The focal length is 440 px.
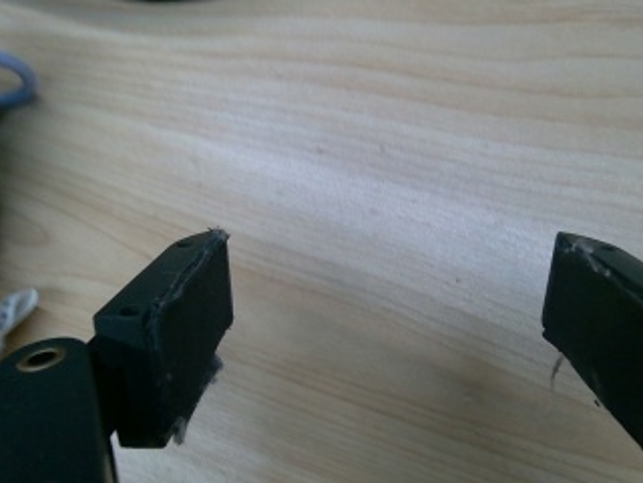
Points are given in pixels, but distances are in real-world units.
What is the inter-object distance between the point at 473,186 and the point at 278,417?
0.09m

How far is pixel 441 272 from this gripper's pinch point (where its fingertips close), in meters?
0.02

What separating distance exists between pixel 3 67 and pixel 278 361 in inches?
5.81

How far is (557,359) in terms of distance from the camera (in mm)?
115

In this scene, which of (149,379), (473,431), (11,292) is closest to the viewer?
(149,379)

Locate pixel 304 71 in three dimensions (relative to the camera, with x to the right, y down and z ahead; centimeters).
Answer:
(-0.6, -5.9, 15.3)

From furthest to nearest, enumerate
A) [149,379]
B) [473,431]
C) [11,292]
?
1. [11,292]
2. [473,431]
3. [149,379]

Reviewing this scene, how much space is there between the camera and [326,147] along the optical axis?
14.3 cm

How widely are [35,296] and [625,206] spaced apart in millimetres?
175

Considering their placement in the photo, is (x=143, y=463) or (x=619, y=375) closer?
(x=619, y=375)

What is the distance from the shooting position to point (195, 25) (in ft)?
0.54

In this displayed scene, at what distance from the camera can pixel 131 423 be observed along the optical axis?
0.07 m

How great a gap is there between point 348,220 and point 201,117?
0.06 meters

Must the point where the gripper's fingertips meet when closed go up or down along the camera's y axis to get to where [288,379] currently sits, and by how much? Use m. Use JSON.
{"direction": "down", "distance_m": 0.031}

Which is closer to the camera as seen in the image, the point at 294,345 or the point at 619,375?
the point at 619,375

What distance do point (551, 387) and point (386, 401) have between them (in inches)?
1.74

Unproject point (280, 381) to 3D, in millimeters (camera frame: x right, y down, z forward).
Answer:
(-11, 38, 121)

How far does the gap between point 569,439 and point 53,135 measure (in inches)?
7.24

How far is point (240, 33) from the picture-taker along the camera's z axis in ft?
0.53

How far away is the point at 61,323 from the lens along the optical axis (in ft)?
0.43

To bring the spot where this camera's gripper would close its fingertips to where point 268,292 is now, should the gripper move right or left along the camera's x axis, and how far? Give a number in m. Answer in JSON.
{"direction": "left", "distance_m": 0.032}

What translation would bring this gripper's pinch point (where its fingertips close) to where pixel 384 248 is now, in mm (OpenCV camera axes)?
(3, -4, 18)

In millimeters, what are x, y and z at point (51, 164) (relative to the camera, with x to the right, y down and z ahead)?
(-89, -26, 151)

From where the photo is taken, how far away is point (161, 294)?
7.2 centimetres

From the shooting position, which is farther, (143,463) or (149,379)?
(143,463)

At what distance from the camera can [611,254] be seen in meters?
0.08

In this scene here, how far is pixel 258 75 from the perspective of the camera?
154mm
